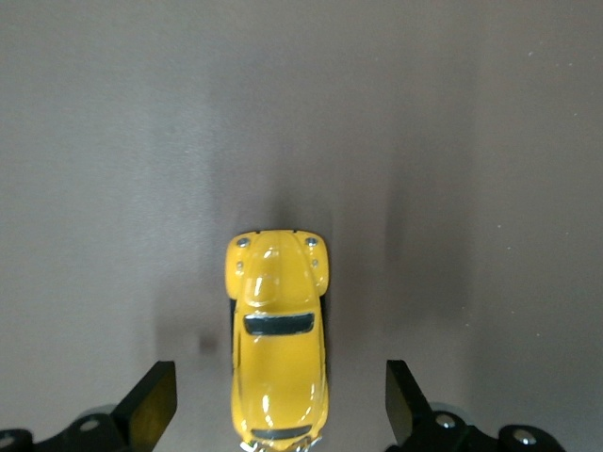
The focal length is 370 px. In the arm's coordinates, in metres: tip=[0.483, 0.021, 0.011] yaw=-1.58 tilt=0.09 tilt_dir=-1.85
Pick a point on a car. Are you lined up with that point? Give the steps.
Car: pixel (279, 339)
Going straight down, the gripper lands at: (281, 368)
Offset right in the picture ≈ 0.000 m
Offset up in the picture ≈ 0.018 m
Picture right, in the arm's axes = (cos(yaw), sin(yaw)) = (cos(-1.58), sin(-1.58)) = (-0.009, -1.000)
Picture up, in the arm's axes = (-sin(yaw), cos(yaw)) = (1.000, -0.009)
Move = offset right × picture right + offset up × picture up = 0.000 × (-0.009, -1.000) + 0.018 × (1.000, -0.009) = (0.018, 0.000) m
Target = tip + move = (0.483, 0.021) + (0.018, 0.000) = (0.501, 0.021) m
Length of the move = √(0.018² + 0.000²) = 0.018 m
Lined up (within 0.02 m)? 0.018 < 0.02, so yes
